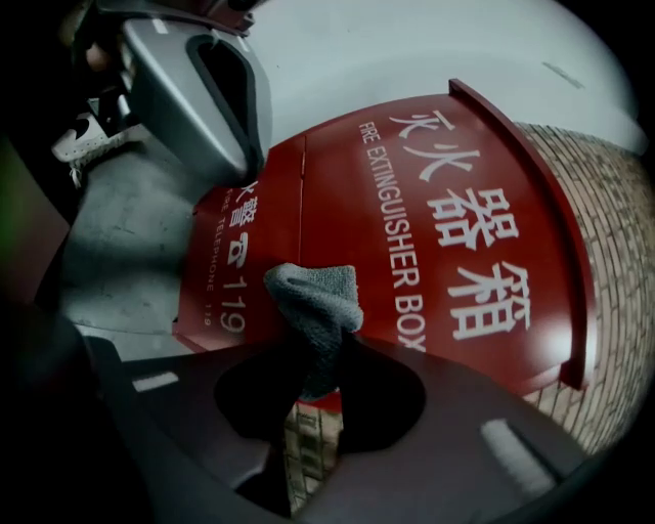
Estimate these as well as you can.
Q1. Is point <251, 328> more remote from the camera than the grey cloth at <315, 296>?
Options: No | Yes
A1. Yes

